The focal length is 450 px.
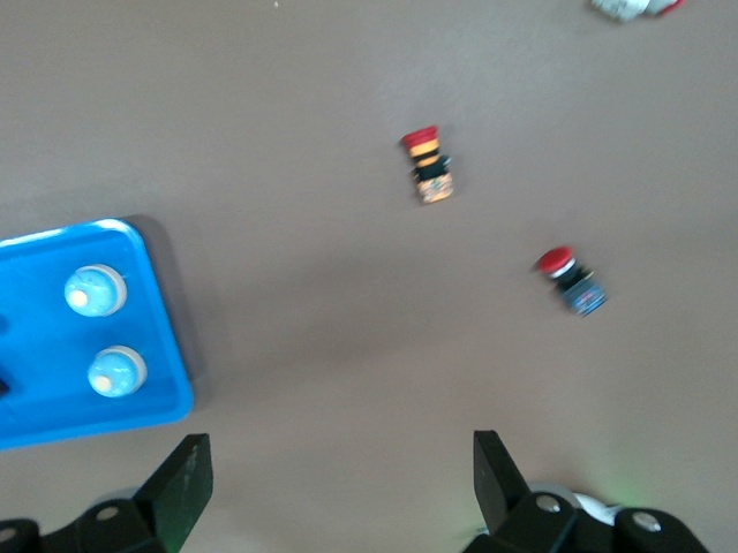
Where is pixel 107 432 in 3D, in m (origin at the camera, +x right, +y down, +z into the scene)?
(-0.363, 0.213, 0.609)

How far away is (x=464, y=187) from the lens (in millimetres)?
506

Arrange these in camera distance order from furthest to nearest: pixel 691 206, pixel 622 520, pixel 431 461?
pixel 431 461, pixel 691 206, pixel 622 520

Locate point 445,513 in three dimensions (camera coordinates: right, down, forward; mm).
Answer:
(102, 325, 613)

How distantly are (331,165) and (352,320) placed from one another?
188mm

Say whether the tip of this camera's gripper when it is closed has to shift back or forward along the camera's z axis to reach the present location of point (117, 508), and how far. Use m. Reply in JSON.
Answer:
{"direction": "back", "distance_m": 0.059}

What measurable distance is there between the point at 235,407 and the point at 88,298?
0.222 meters

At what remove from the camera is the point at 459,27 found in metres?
0.468

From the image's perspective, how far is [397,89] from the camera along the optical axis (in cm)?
48.5

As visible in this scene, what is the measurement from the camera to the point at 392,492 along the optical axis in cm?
60.9

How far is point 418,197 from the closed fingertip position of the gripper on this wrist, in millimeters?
385

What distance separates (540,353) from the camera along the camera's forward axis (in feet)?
1.805

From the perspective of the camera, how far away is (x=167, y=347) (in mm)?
537

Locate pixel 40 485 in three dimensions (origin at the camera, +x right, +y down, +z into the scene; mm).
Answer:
(-476, 299, 637)

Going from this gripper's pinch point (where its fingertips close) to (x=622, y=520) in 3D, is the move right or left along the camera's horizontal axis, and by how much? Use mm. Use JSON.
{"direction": "right", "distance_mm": 66}

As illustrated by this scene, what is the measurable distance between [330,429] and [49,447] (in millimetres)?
401

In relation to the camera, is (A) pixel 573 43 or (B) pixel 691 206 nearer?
(A) pixel 573 43

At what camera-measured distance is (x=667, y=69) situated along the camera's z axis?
18.41 inches

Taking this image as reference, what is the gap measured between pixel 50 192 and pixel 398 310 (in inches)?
17.35

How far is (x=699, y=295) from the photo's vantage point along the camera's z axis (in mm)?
523

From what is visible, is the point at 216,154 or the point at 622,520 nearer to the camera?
the point at 622,520

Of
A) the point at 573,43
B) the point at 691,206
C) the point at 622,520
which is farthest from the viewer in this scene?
the point at 691,206

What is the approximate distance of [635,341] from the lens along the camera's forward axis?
0.541m

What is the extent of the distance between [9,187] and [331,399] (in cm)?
46.7

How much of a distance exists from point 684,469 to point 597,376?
7.22 inches

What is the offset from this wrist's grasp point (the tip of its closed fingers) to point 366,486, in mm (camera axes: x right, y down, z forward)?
(3, 226, 445)

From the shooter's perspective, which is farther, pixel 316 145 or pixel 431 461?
pixel 431 461
